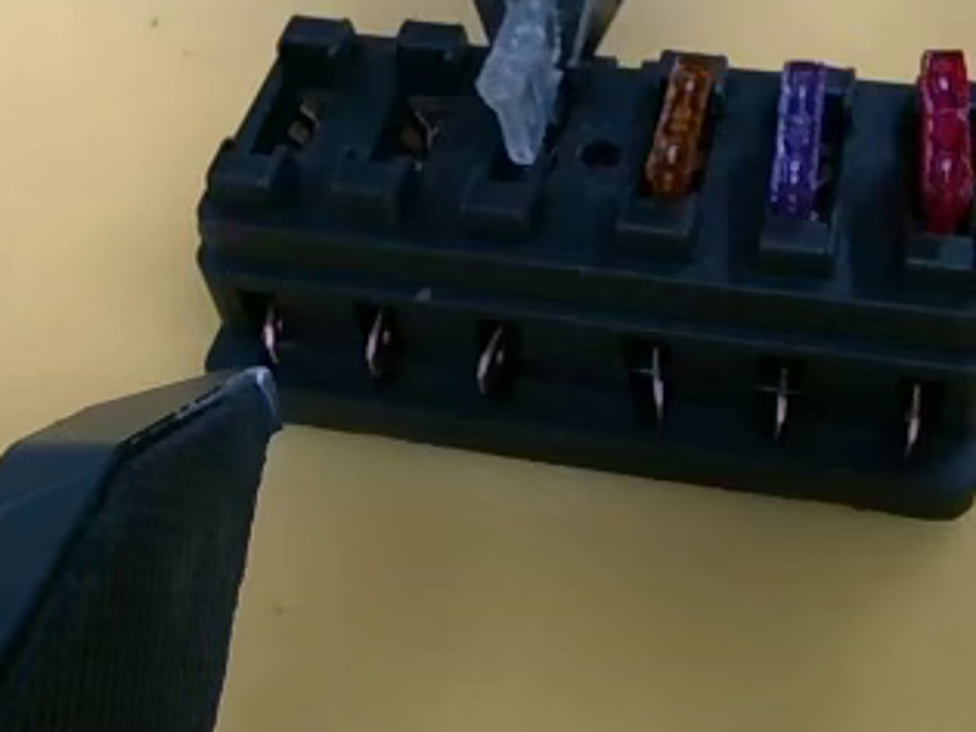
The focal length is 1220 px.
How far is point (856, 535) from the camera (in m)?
0.141
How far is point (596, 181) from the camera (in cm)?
13.8
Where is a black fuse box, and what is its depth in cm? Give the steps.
Position in the image: (438, 290)
Edges: (612, 468), (658, 62)
Span in the image = √((658 − 612)² + (468 − 62)²) = 409 px
True span ≈ 4.8 cm
Distance from the camera = focal length × true span / span in the image = 1220 × 4.8 / 409 = 14.3 cm
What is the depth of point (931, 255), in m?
0.125
